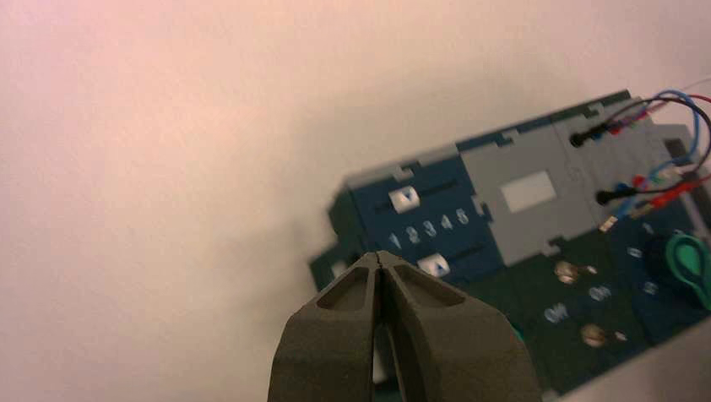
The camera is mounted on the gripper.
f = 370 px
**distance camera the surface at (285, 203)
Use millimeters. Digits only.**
358

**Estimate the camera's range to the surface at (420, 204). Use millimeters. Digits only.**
290

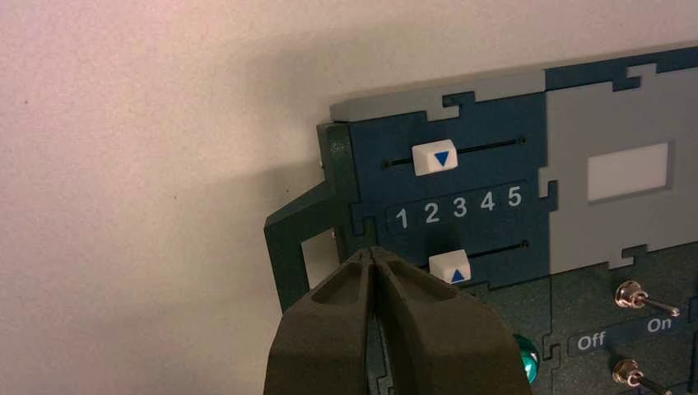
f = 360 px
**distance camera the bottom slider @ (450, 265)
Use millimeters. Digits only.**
173

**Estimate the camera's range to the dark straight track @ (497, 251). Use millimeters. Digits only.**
189

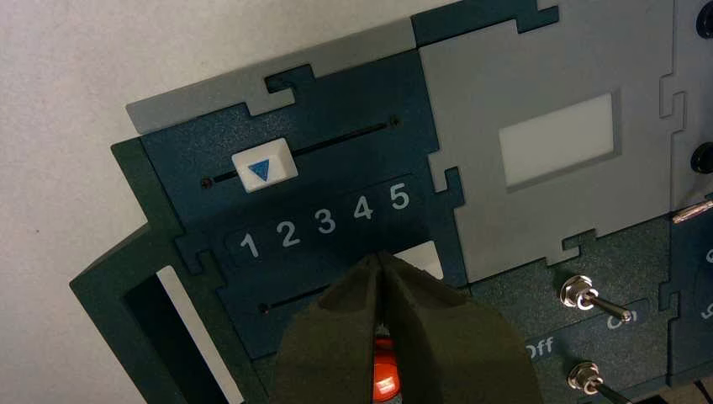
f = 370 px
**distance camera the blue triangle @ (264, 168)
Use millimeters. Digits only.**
115

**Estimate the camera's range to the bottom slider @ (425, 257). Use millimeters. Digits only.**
151

